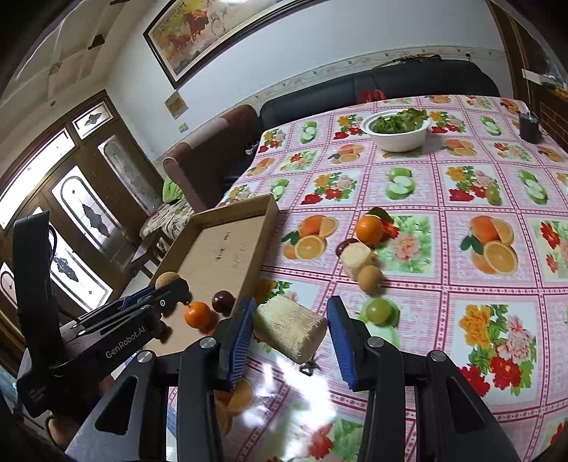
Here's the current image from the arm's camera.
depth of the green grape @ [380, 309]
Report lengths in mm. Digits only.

176

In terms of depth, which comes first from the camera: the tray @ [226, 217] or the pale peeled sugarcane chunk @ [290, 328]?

pale peeled sugarcane chunk

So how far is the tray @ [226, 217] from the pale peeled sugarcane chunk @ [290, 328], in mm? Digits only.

356

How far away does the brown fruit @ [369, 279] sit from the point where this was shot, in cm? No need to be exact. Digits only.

20

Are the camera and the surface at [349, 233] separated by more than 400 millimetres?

No.

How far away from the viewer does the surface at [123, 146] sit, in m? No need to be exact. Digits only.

2.28

